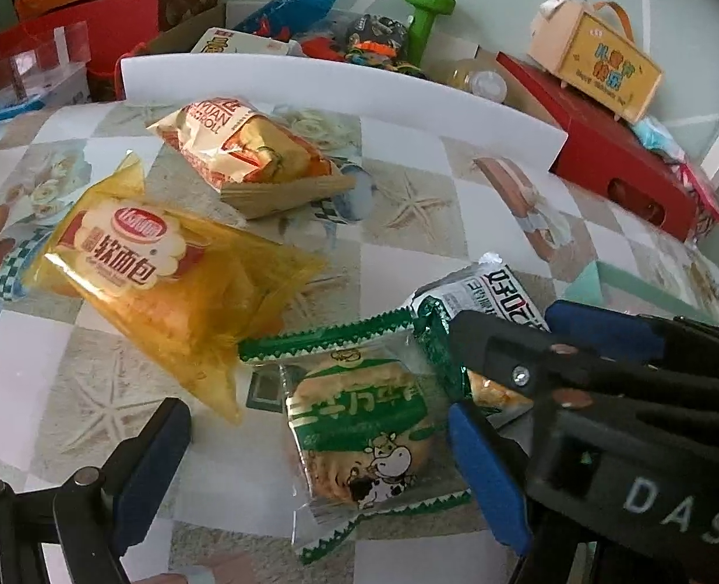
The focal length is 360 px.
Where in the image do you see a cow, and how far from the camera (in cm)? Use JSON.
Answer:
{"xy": [393, 463], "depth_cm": 10.2}

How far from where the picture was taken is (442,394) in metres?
0.127

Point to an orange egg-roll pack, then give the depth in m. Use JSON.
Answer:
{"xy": [249, 150], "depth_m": 0.141}

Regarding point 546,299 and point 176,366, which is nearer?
point 176,366

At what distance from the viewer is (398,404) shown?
11.3 cm

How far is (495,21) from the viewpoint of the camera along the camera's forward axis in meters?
0.426

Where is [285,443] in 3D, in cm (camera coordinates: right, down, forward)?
(-2.5, 5.3, 11.6)

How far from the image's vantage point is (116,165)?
0.170 metres

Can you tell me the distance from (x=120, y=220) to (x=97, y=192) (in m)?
0.019

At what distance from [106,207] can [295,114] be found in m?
0.164

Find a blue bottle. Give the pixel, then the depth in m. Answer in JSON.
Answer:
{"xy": [295, 3], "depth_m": 0.361}

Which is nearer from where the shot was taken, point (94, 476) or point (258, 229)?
point (94, 476)

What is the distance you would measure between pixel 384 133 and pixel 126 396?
22.4 cm

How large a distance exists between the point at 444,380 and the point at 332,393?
45 millimetres

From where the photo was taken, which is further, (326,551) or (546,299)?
(546,299)

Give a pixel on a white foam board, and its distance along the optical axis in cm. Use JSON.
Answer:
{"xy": [335, 85], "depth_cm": 25.0}

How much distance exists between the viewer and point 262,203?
0.495 feet

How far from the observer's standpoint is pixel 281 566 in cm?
9.0

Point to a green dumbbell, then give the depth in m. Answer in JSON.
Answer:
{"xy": [424, 16], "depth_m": 0.397}

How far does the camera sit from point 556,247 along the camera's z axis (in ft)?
0.715

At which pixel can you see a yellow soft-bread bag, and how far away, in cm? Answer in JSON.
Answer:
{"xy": [167, 278], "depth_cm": 9.6}

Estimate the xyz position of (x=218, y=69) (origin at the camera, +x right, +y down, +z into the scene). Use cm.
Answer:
(-10.7, -18.1, 23.1)

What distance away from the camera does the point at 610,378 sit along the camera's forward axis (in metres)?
0.062
